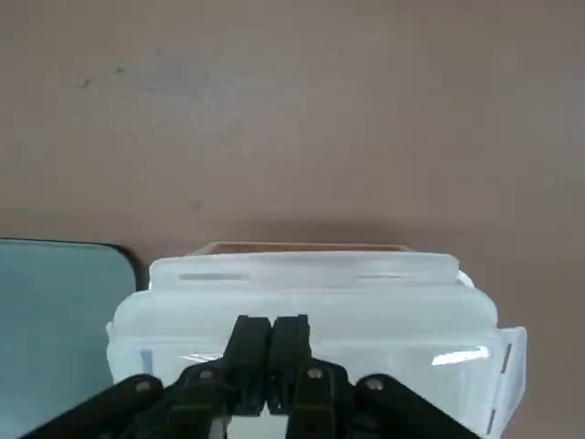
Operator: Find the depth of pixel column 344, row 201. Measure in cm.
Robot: ~32.6cm
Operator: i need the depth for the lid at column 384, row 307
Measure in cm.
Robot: ~18.3cm
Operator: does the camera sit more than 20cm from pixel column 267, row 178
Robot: Yes
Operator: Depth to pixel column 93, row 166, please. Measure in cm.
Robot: ~32.6cm
